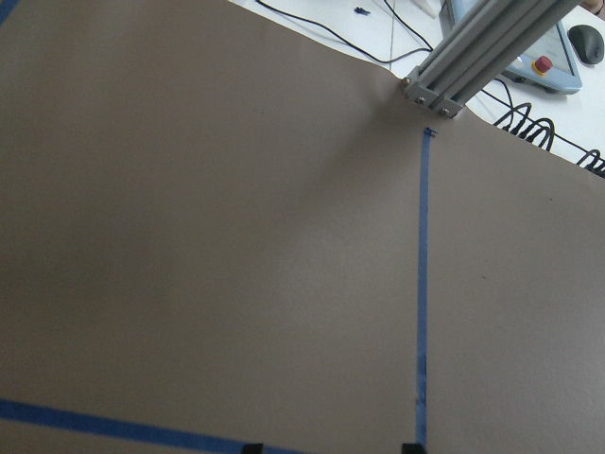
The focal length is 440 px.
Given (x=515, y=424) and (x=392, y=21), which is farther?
(x=392, y=21)

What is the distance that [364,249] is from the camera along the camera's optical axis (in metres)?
0.388

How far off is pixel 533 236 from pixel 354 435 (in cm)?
31.5

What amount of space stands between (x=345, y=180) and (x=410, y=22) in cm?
48.0

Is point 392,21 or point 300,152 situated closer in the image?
point 300,152

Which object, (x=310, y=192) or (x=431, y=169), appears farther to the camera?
(x=431, y=169)

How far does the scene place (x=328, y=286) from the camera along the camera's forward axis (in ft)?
1.170

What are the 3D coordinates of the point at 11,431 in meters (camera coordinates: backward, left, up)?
(-0.242, 0.161, -0.112)

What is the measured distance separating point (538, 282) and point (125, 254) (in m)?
0.406

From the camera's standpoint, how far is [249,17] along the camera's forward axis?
1.465ft

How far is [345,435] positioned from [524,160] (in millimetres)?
406

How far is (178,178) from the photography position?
344 mm

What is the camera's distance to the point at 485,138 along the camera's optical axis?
0.526 meters

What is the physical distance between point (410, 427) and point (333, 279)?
12.6cm

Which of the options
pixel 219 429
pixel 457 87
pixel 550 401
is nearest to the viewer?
pixel 219 429

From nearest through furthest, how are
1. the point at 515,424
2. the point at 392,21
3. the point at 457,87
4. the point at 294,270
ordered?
the point at 294,270, the point at 515,424, the point at 457,87, the point at 392,21

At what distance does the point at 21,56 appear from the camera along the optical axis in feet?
1.087

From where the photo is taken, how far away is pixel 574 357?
1.449 ft

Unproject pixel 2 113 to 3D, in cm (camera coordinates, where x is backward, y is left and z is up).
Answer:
(-30.9, 21.3, 8.2)

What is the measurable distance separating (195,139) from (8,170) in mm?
134

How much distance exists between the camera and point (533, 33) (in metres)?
0.401

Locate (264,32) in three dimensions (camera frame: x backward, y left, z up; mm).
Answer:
(-447, 39, 200)

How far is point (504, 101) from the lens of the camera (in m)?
0.759
